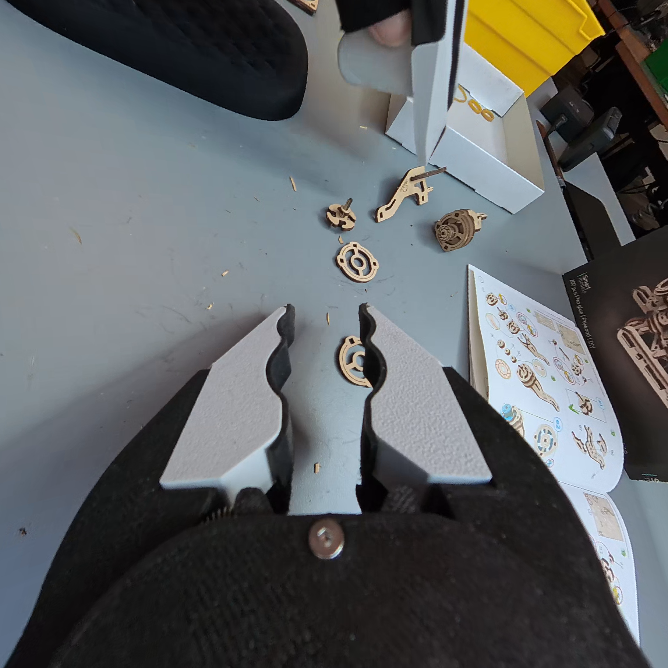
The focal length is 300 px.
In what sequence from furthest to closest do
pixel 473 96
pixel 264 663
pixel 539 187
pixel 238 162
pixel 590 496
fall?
pixel 473 96 → pixel 539 187 → pixel 590 496 → pixel 238 162 → pixel 264 663

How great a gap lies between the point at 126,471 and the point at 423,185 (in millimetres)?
273

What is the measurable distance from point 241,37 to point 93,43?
0.090 m

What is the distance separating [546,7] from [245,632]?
53.6 centimetres

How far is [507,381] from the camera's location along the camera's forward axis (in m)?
0.206

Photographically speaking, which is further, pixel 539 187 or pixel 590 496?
pixel 539 187

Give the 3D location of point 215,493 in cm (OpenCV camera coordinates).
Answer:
(-2.5, 3.3, 6.1)

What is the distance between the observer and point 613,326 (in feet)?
0.893

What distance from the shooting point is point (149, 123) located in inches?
6.75

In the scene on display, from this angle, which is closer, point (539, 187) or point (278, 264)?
point (278, 264)

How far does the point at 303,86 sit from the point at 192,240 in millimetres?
160

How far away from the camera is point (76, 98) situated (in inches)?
6.20

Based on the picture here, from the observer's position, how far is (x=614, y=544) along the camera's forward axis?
0.206 meters

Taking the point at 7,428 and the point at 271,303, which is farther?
the point at 271,303

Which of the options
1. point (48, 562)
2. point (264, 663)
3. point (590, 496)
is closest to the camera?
point (264, 663)

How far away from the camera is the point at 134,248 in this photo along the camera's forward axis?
0.477 ft

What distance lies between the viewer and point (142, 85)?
0.178m

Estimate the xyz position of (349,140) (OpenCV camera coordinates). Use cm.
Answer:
(1.3, -16.1, 24.6)

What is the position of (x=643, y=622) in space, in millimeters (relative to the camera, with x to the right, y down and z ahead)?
(211, 196, 206)

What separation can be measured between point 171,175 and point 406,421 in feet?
0.598

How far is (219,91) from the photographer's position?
0.627ft

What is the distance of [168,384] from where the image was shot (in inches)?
5.22

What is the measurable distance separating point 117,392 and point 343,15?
0.679 feet
